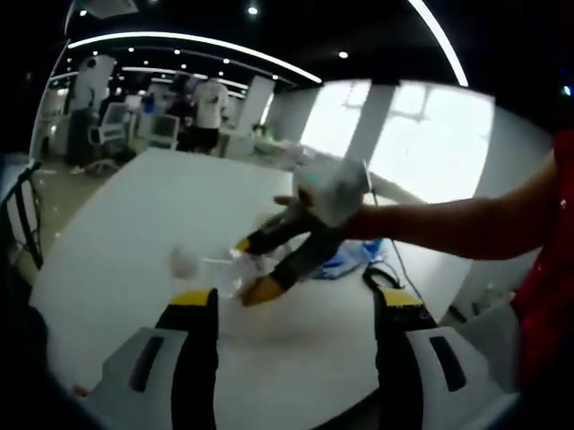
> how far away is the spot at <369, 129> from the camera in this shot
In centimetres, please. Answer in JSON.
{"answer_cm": 296.8}
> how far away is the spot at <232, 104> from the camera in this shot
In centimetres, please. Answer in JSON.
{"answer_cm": 497.4}
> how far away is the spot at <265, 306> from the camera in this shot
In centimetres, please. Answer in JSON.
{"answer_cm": 26.5}
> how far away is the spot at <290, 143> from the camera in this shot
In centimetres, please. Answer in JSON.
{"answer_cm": 319.3}
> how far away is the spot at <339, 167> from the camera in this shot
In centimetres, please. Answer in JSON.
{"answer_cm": 18.9}
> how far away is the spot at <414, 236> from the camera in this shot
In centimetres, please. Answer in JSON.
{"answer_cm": 22.5}
